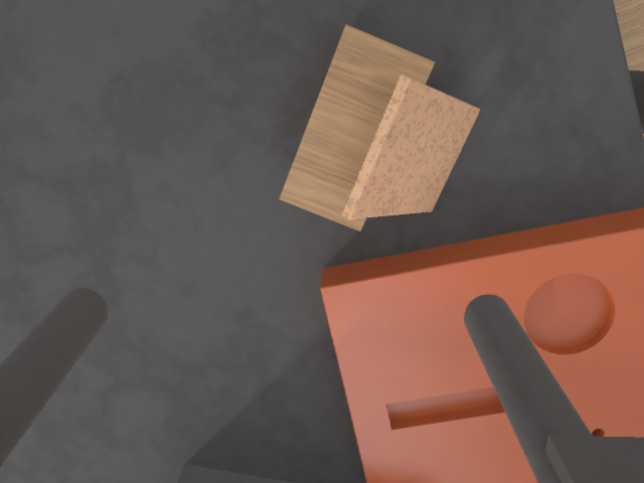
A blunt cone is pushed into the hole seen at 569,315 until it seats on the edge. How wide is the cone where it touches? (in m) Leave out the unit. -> 0.041
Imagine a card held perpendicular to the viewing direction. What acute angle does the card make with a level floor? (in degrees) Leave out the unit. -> 18
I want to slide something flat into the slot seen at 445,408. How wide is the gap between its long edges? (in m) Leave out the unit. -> 0.015
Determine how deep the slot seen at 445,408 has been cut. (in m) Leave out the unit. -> 0.007
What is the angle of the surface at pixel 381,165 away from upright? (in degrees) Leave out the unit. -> 31
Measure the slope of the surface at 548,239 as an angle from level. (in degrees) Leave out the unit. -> 89
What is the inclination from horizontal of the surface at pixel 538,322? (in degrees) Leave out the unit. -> 0
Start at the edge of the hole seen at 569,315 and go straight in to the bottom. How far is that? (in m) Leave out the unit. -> 0.006
